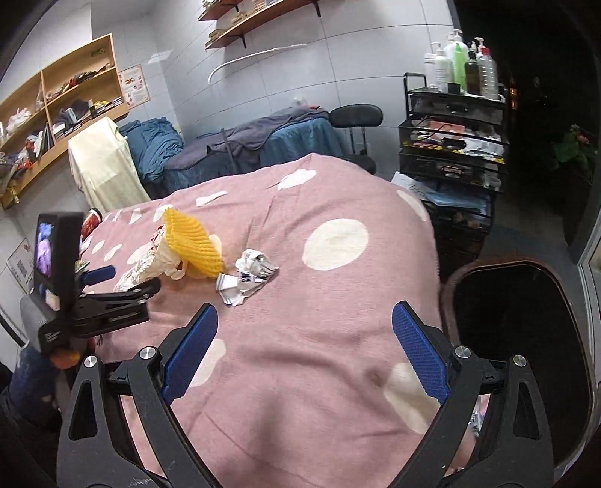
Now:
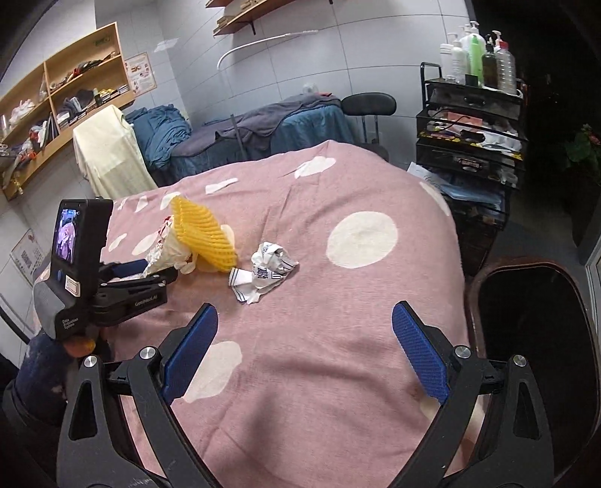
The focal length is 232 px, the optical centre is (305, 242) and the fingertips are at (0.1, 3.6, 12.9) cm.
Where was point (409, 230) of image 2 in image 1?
[380, 234]
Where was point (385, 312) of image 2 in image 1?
[352, 307]
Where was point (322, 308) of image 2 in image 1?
[297, 307]
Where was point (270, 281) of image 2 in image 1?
[253, 285]
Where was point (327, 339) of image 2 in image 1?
[298, 332]
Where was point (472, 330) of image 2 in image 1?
[446, 328]
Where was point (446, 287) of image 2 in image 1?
[414, 286]
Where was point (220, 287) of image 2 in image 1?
[208, 292]
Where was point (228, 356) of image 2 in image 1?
[214, 351]
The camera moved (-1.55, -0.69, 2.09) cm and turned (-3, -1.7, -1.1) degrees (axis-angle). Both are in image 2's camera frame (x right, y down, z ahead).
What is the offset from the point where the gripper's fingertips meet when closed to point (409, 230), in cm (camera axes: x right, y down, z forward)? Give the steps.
In image 1: (380, 234)
Lens distortion: too large to triangulate
Depth by eye ≈ 20.6 cm
Right of the camera ≈ 10.1 cm
Down from the camera ≈ -1.1 cm
From the fingertips = (right, down, depth) − fingertips = (10.1, -1.1, 20.6) − (0.1, 3.6, 12.9) = (10.0, -4.7, 7.7) cm
Would closing now pinch that exact spot? no
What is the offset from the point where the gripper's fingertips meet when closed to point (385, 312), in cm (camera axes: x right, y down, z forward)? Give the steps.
In image 1: (352, 307)
Lens distortion: too large to triangulate
Depth by eye ≈ 14.9 cm
Right of the camera ≈ 5.6 cm
Down from the camera ≈ 4.9 cm
From the fingertips = (right, down, depth) − fingertips = (5.6, 4.9, 14.9) − (0.1, 3.6, 12.9) = (5.5, 1.3, 2.0) cm
Would closing now pinch that exact spot? no
